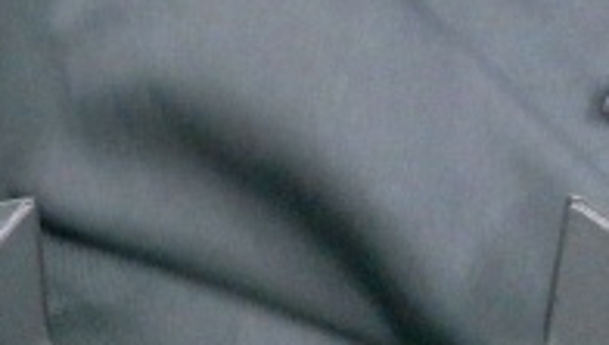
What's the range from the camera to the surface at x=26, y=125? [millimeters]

114 mm

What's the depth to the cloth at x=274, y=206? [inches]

4.6 in

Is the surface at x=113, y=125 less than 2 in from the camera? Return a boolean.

false

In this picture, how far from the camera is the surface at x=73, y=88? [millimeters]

115 mm

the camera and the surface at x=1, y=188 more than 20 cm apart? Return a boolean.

false

